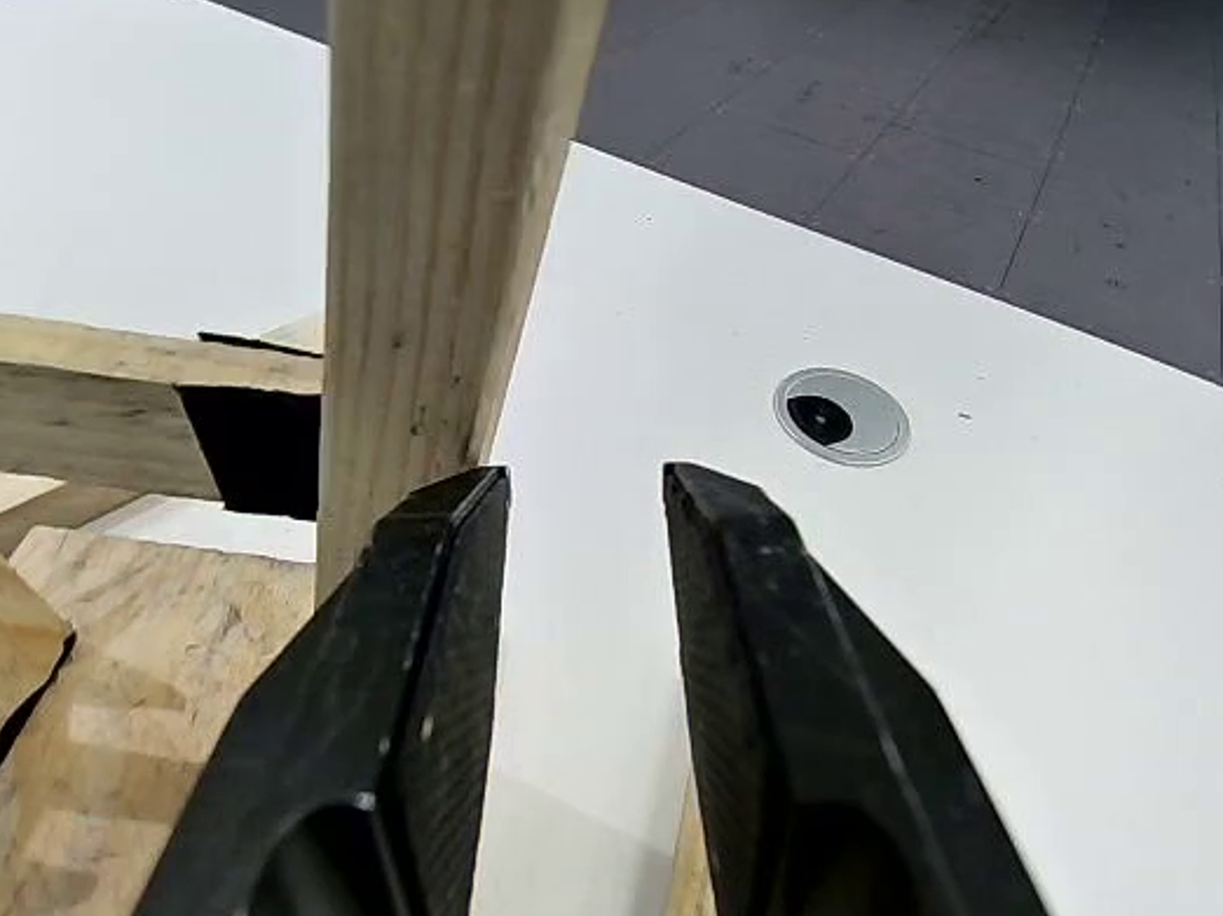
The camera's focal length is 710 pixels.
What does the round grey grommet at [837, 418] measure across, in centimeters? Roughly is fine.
6 cm
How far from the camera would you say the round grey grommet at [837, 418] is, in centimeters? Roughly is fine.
31 cm
